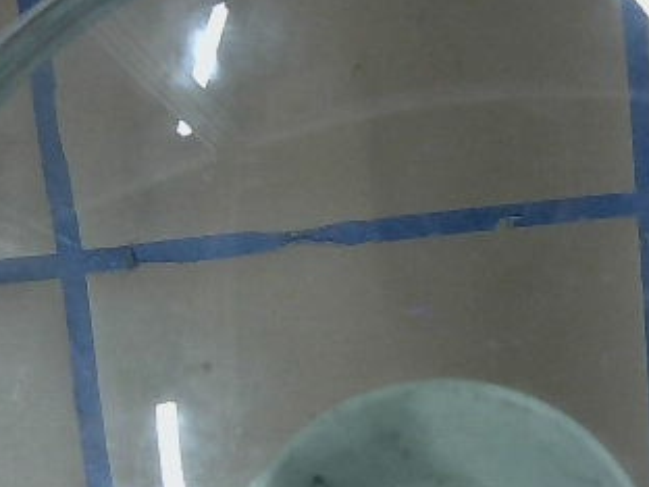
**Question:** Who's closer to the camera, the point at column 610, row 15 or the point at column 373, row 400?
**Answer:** the point at column 373, row 400

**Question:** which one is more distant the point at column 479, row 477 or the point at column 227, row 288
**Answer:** the point at column 227, row 288

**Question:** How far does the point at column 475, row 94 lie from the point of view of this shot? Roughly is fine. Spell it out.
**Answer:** fifteen inches

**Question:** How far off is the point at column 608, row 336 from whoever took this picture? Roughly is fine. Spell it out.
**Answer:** sixteen inches

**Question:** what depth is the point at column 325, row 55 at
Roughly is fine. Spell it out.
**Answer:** fifteen inches

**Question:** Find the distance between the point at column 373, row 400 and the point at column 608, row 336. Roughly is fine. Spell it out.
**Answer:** ten inches

